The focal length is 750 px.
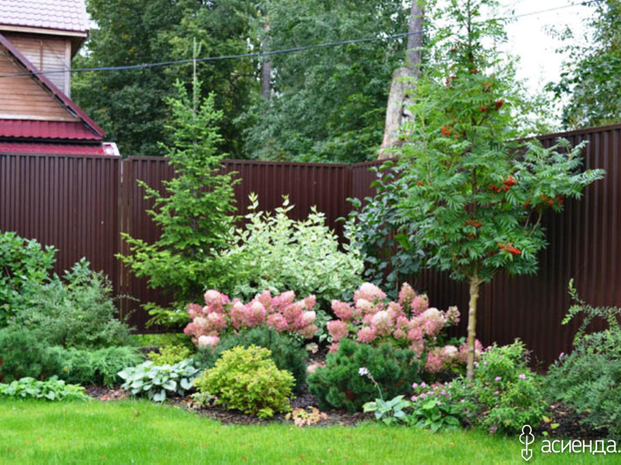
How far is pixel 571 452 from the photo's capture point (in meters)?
4.51

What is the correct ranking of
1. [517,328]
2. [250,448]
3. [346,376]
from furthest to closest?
[517,328]
[346,376]
[250,448]

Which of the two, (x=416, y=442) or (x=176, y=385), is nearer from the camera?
(x=416, y=442)

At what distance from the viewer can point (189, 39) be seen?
23235mm

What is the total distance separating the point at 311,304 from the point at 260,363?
1726 mm

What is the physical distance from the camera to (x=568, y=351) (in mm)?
6286

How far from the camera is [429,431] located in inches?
198

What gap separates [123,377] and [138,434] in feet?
4.90

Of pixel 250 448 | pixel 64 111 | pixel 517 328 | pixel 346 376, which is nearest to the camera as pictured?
pixel 250 448

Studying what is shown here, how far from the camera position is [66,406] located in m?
5.68

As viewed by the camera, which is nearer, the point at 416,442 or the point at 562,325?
the point at 416,442

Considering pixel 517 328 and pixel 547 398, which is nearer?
pixel 547 398

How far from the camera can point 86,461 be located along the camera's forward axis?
4299 millimetres

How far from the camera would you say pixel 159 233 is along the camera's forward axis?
31.3 ft

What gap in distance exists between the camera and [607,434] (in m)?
4.84

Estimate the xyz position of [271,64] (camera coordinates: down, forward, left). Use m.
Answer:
(-5.15, 22.87, 1.19)

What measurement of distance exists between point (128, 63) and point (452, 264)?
870 inches

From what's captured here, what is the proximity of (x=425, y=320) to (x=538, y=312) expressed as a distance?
3.35ft

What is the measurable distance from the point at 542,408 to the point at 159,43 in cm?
2182

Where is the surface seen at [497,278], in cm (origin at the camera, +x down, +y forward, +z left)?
(44, 718, -179)

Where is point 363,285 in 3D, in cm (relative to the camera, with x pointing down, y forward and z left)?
(51, 716, -51)

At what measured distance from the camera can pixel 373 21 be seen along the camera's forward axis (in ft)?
60.3

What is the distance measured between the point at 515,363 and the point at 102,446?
9.55 feet
